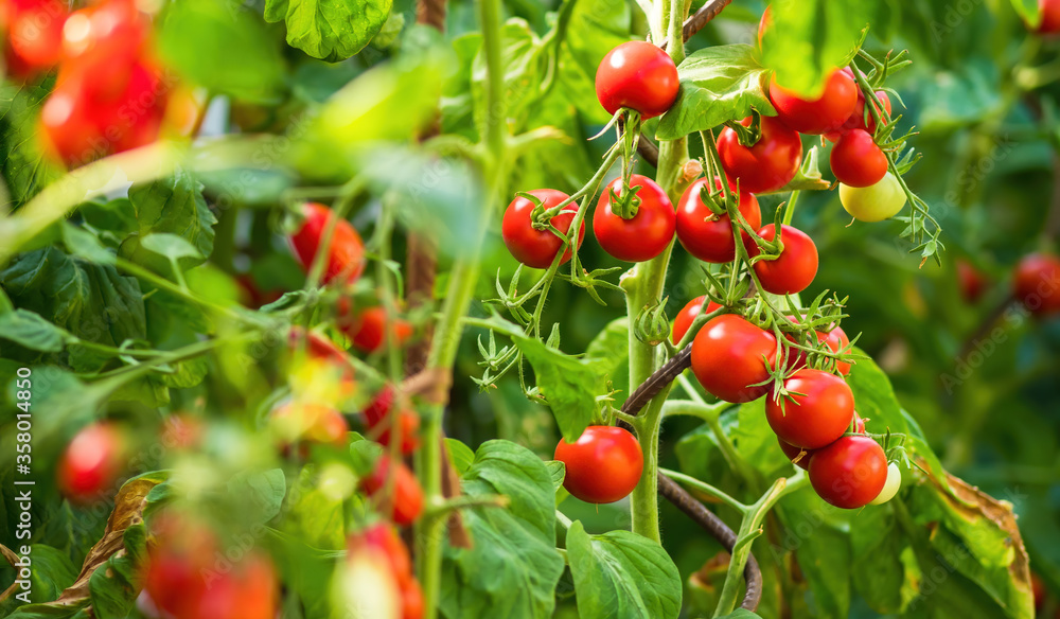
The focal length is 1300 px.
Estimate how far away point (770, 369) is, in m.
0.547
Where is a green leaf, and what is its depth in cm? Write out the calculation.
Position in the image: (716, 90)
Endpoints: (655, 133), (757, 62)
Size in the image = √((757 − 655)² + (133 − 62)²) = 124 px
Physical size ≈ 5.2 cm
Depth = focal length × physical size ÷ size in the image = 1300 × 5.2 ÷ 124 = 54.5 cm
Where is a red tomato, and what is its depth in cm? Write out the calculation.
Position in the image: (638, 227)
Endpoints: (604, 250), (665, 194)
Size in the image = √((665 − 604)² + (250 − 194)²) = 83 px
Physical size ≈ 3.6 cm
Depth = focal length × physical size ÷ size in the image = 1300 × 3.6 ÷ 83 = 56.4 cm
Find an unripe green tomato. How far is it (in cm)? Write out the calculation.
Position in the image: (873, 199)
Endpoints: (840, 201), (904, 195)
Size in the image = √((904 − 840)² + (201 − 195)²) = 64 px
Physical size ≈ 2.9 cm
Depth = focal length × physical size ÷ size in the image = 1300 × 2.9 ÷ 64 = 58.9 cm
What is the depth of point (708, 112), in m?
0.528
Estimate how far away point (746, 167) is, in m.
0.555
